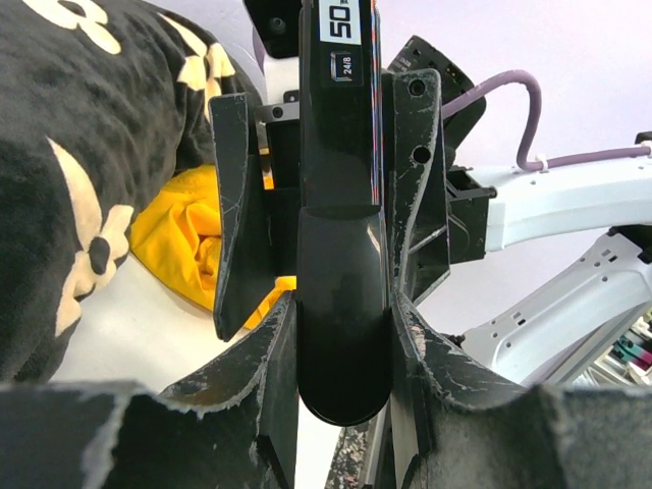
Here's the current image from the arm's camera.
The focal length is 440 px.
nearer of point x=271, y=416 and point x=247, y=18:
point x=271, y=416
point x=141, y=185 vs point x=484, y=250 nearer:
point x=484, y=250
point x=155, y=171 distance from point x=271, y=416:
46.6 cm
